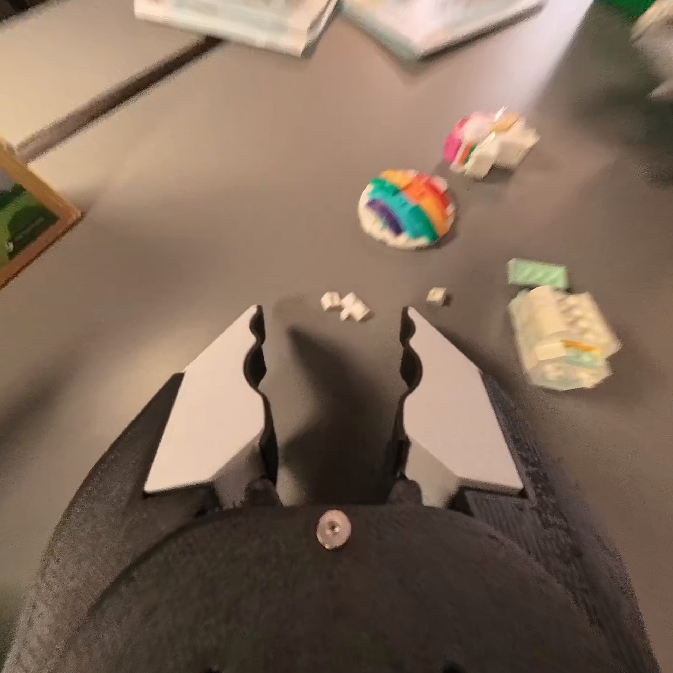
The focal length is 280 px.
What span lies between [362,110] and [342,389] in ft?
0.75

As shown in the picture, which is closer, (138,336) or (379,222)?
(138,336)

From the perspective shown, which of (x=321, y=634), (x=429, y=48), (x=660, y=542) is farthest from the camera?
(x=429, y=48)

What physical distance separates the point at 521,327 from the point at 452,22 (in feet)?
1.02

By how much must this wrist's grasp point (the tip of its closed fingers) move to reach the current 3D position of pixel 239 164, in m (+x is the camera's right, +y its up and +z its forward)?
(-0.072, 0.112, 0.056)

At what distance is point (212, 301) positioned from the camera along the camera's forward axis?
0.17 meters

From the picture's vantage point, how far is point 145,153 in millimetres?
210

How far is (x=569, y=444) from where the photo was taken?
0.14 m

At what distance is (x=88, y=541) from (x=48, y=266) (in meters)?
0.20

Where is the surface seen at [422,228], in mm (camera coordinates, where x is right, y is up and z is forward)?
(55, 69, 178)

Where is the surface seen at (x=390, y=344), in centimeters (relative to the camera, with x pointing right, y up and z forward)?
(3.1, -0.4, 16.2)

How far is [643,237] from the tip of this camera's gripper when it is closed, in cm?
21.7

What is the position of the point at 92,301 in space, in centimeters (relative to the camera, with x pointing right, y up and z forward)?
(-14.5, 2.1, 16.8)

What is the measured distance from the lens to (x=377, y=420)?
0.482 ft

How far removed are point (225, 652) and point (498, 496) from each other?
5.4 centimetres

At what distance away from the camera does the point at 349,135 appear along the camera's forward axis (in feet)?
0.72

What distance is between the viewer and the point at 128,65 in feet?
0.81

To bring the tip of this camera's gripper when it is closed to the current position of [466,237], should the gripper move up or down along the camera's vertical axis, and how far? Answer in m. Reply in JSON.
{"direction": "up", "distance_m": 0.051}

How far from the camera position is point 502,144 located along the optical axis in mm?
194

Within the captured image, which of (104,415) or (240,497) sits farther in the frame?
(104,415)

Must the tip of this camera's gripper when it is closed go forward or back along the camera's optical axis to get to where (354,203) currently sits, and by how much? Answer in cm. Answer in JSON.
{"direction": "forward", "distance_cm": 4.5}

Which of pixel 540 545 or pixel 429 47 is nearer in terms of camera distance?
pixel 540 545

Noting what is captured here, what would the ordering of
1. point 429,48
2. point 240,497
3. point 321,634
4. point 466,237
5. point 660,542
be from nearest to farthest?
point 321,634
point 240,497
point 660,542
point 466,237
point 429,48

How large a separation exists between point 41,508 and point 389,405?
0.17 meters

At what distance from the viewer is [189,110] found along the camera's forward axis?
227mm

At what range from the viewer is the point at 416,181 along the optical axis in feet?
0.62
